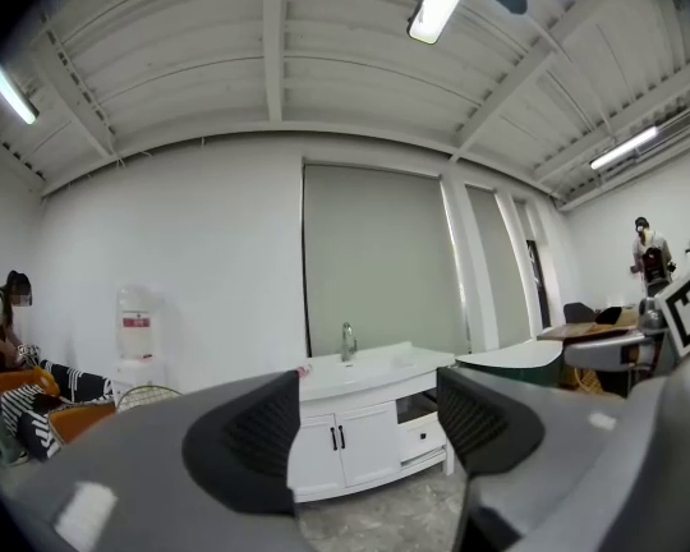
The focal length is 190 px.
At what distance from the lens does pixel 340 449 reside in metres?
0.70

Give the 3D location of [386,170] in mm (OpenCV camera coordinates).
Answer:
(418, -1122, 1857)

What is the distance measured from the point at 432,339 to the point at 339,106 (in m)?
2.23

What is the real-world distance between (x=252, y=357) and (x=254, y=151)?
64.99 inches

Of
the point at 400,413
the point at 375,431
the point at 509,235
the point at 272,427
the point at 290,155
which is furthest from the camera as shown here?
the point at 509,235

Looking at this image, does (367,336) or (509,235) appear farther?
(509,235)

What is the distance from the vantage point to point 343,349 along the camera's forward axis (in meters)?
1.19

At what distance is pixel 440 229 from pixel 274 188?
5.264ft

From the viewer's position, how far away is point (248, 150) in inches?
57.89

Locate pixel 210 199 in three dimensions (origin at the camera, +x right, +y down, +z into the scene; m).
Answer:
(-1.063, -0.587, 1.320)

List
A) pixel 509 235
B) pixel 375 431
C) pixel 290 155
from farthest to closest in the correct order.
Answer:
1. pixel 509 235
2. pixel 290 155
3. pixel 375 431

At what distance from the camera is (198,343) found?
3.589ft

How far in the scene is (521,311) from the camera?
67.30 inches

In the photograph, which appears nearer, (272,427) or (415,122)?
(272,427)

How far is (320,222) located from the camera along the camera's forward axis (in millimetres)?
1585

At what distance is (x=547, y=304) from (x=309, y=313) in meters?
3.29

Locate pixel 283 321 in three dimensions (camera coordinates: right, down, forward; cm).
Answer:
(-40.4, 29.2, 122.0)

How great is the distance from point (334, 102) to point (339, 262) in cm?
141.5

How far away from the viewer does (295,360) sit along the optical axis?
117.3cm

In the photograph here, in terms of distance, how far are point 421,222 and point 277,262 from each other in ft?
4.50

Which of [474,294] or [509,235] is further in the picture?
[509,235]

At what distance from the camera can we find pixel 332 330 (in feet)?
4.59

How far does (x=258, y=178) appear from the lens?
1425mm
